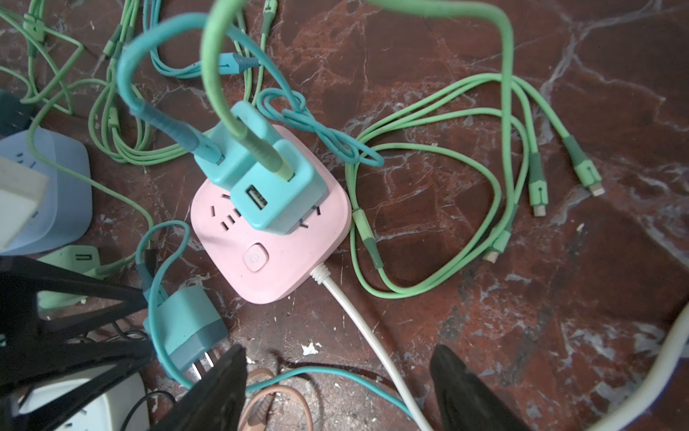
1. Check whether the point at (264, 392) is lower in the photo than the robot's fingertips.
yes
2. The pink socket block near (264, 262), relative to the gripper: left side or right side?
left
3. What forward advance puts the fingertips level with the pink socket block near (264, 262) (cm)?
6.9 centimetres
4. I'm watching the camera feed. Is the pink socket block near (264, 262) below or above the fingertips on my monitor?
above
